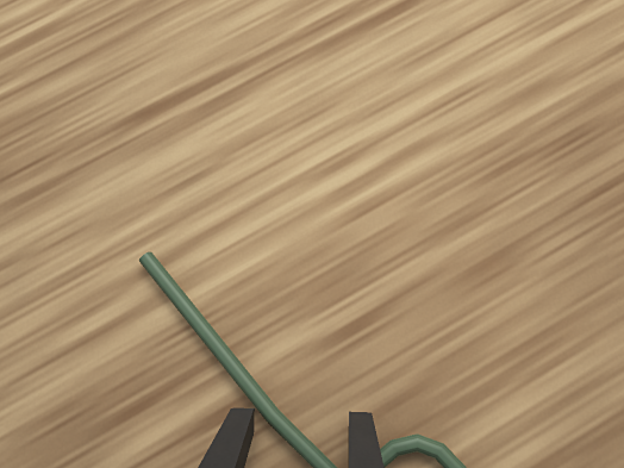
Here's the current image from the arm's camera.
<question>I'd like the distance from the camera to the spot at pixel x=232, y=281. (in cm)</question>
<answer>approx. 19 cm</answer>
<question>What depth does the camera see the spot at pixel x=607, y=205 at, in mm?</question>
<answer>approx. 181 mm</answer>
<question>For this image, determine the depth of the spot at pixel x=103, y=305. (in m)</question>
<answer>approx. 0.19 m</answer>
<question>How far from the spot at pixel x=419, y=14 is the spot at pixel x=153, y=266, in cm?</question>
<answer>approx. 11 cm</answer>
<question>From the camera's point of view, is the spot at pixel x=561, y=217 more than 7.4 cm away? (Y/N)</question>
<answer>Y</answer>
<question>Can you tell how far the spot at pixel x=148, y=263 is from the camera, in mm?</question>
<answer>approx. 185 mm</answer>
